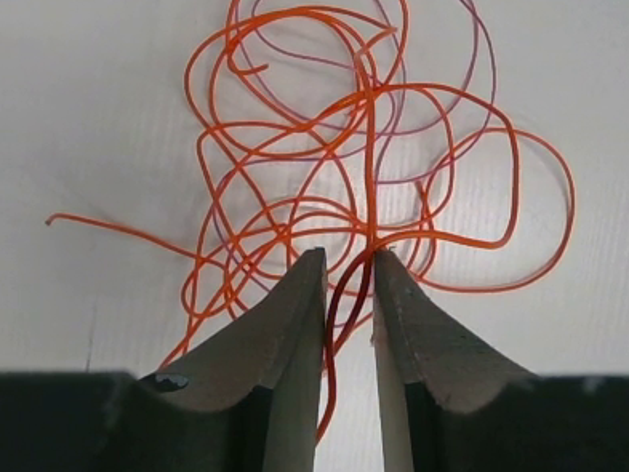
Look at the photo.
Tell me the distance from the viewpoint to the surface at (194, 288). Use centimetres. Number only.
27.6
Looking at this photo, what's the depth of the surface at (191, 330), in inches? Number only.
10.9
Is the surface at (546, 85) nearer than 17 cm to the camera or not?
No
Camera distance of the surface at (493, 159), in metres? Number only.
0.289
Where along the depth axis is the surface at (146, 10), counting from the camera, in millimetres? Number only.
261
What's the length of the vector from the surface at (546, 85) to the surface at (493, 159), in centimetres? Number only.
4.4
